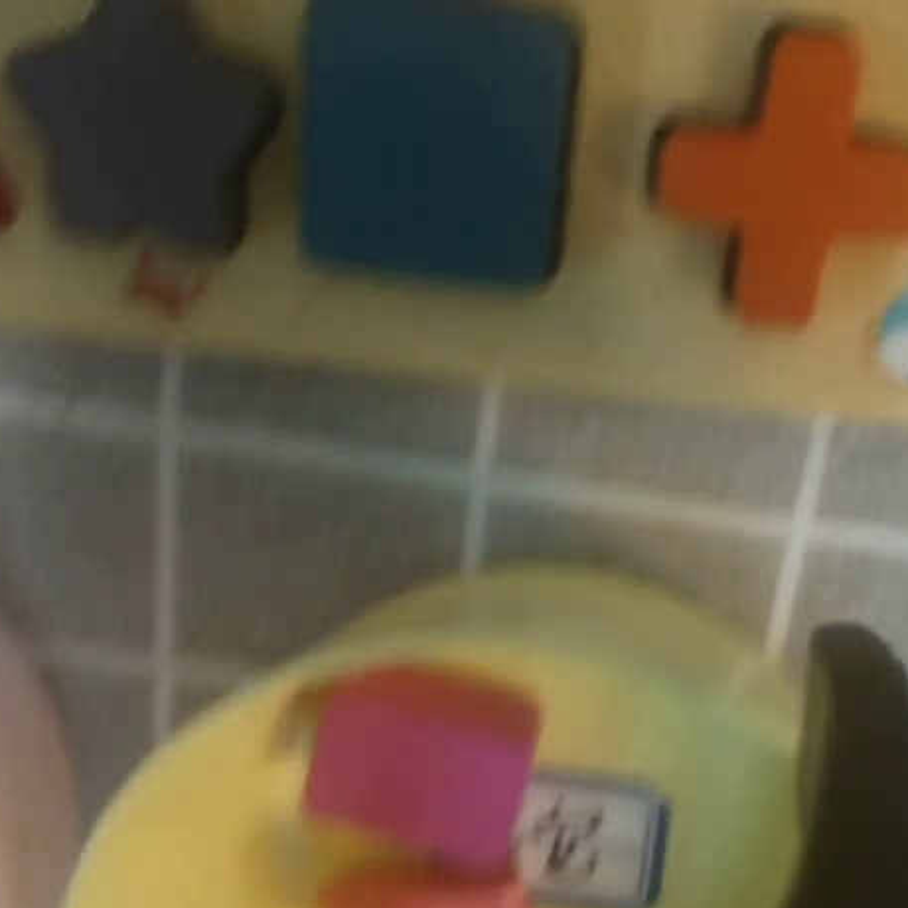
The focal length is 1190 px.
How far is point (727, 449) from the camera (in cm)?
17.5
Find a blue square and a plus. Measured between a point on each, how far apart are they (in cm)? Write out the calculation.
Blue square: pixel (437, 141), depth ≈ 15.5 cm
Plus: pixel (794, 174), depth ≈ 15.2 cm
Difference across the image ≈ 4.6 cm
Depth difference = 15.5 - 15.2 = 0.3 cm
Total distance = √(difference across the image² + depth difference²) = √(4.6² + 0.3²) = 4.6 cm
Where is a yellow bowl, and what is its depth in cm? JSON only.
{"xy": [192, 828], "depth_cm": 17.1}
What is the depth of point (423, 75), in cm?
15.2
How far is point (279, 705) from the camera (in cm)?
18.1
